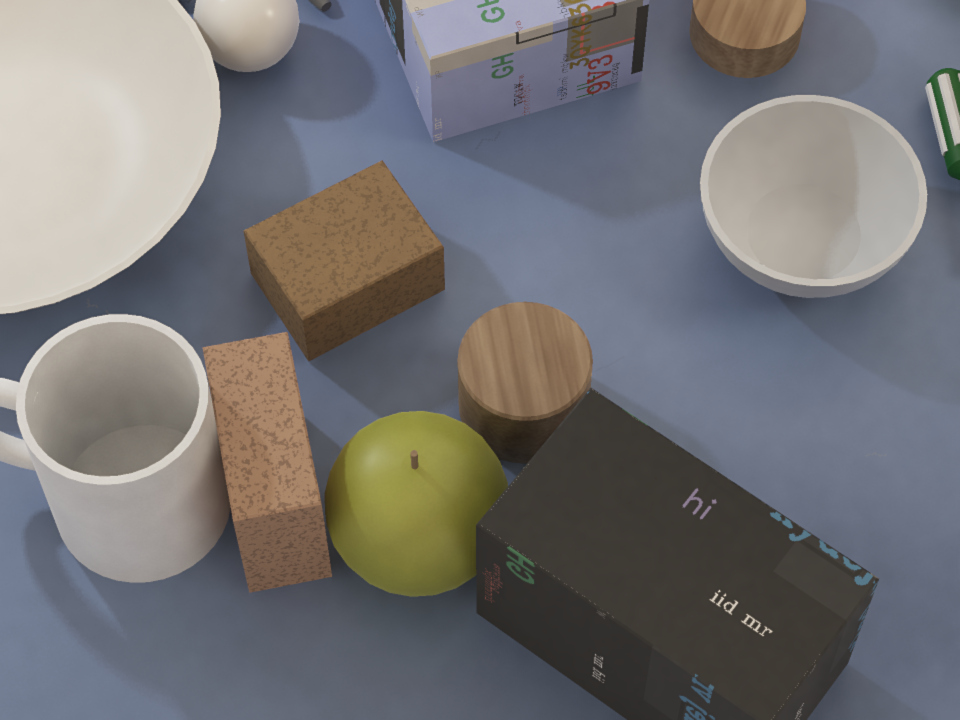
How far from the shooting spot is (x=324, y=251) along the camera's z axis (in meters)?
0.90

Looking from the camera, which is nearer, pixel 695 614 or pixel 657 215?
pixel 695 614

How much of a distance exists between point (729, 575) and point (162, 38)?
1.110ft

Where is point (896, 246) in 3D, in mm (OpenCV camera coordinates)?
(160, -44, 913)

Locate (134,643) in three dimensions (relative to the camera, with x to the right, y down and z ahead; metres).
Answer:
(-0.125, 0.103, 0.860)

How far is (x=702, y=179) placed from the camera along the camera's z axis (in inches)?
35.88

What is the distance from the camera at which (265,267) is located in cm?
90.0

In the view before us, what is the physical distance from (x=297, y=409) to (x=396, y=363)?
0.09 metres

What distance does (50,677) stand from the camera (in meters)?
0.85

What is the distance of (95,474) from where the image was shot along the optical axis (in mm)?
888

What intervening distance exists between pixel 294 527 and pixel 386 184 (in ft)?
0.51

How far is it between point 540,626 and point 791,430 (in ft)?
0.45

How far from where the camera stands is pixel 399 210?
90.8 cm

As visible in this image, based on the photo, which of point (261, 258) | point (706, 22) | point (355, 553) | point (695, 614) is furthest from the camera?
point (706, 22)

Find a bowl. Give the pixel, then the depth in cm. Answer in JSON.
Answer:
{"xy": [812, 195], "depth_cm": 94.6}

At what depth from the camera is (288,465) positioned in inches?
32.38

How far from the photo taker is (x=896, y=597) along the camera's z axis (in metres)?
0.87

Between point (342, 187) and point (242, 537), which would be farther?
point (342, 187)
